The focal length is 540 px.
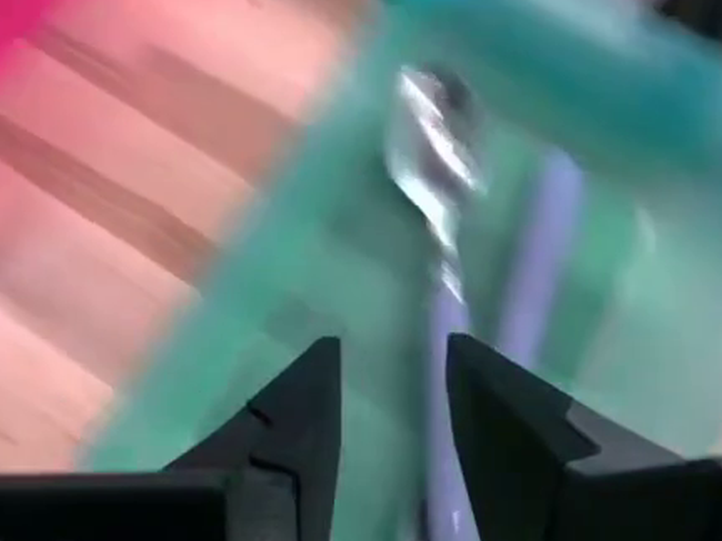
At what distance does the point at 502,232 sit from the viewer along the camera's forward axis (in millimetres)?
208

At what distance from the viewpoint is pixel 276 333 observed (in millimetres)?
196

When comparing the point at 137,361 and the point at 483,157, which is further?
the point at 483,157

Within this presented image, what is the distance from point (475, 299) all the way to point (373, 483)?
0.075 metres

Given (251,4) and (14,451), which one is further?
(251,4)

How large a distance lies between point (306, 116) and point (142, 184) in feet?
0.223

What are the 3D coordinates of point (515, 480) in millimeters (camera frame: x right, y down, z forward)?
(20, 28, 72)

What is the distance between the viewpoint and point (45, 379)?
0.612 feet

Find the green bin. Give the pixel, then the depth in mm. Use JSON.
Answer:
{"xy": [592, 212], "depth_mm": 213}

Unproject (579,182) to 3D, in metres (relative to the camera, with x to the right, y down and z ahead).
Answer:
(0.083, -0.034, 0.210)

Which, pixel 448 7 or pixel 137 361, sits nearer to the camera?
pixel 137 361

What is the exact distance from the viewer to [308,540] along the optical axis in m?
0.065

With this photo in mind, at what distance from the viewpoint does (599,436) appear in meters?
0.066

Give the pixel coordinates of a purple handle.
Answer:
(447,349)

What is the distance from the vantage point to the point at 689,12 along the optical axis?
0.665 feet

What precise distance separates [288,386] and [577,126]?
0.184 m

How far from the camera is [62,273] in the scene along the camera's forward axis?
194 mm

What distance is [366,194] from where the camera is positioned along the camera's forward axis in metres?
0.208

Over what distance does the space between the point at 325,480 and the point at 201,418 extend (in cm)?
12.4
